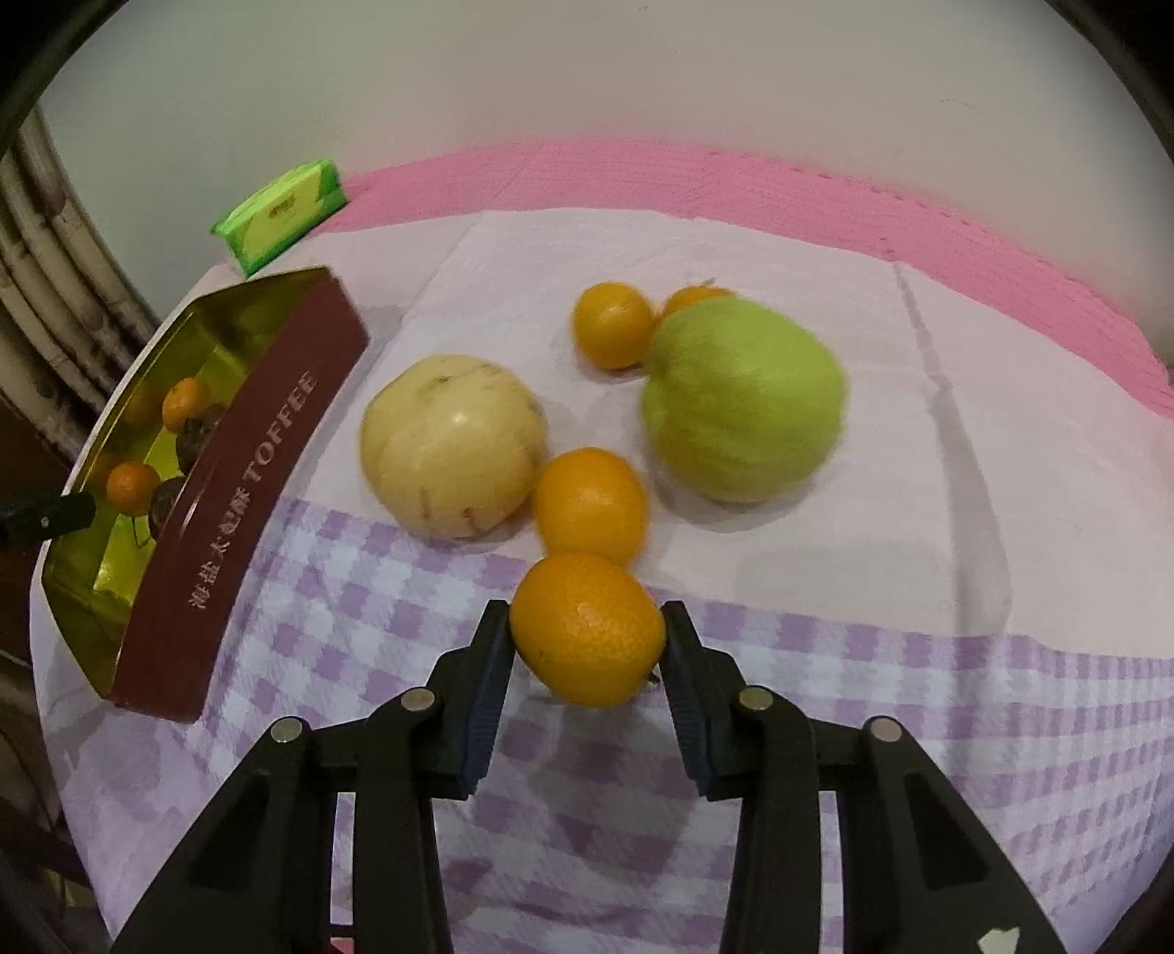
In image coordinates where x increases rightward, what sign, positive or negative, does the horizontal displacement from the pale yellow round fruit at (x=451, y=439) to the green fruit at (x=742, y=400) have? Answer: Positive
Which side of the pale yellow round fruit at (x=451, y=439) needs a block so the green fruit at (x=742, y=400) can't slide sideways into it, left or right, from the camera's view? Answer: Right
